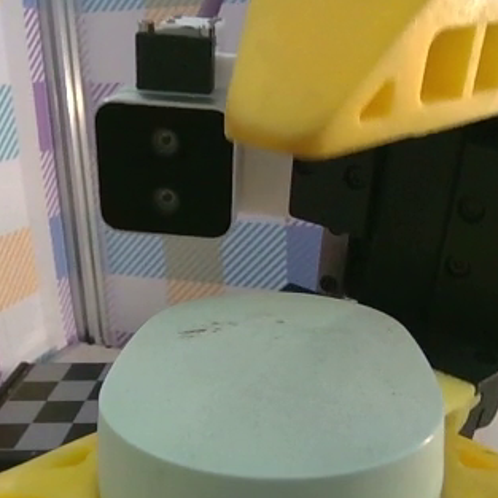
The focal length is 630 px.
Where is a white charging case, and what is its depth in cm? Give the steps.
Pixel: (271, 425)
Edges: (99, 455), (443, 455)
Size in the image = 443 - 99 = 344 px
True size ≈ 3.6 cm
Depth = focal length * true size / size in the image = 630 * 3.6 / 344 = 6.6 cm
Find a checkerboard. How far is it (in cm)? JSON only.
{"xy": [45, 406], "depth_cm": 61.0}
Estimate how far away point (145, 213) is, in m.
0.188
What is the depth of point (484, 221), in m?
0.150
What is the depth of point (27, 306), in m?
0.802
